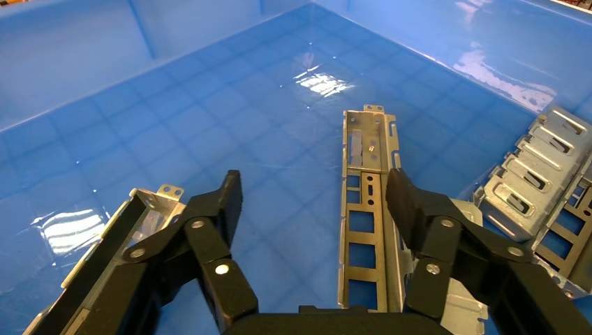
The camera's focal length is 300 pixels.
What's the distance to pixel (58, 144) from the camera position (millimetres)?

225mm.

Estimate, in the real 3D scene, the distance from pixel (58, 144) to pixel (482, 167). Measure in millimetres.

308mm.

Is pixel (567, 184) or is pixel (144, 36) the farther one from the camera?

Pixel (144, 36).

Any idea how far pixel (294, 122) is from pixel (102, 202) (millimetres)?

144mm.

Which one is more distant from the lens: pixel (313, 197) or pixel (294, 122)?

Pixel (294, 122).

